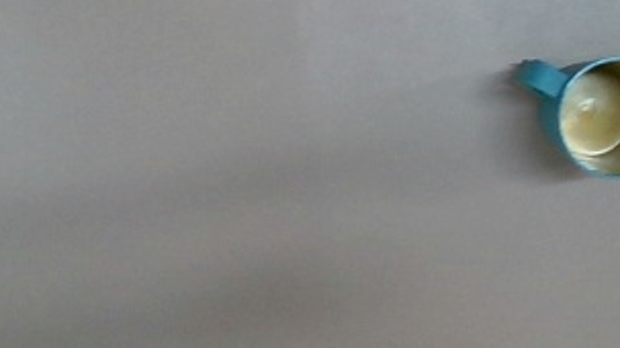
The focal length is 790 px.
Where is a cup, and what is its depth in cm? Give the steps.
Location: (610, 109)
Edge pixels: (597, 60), (597, 175)
Size in the image = 175 − 60 = 115 px
Physical size ≈ 8.7 cm
Distance = focal length × physical size ÷ size in the image = 790 × 8.7 ÷ 115 = 59.8 cm
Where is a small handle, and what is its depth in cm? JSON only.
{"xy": [543, 78], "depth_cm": 57.5}
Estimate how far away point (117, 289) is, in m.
0.650
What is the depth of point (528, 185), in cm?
62.9
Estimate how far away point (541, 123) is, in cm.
62.0
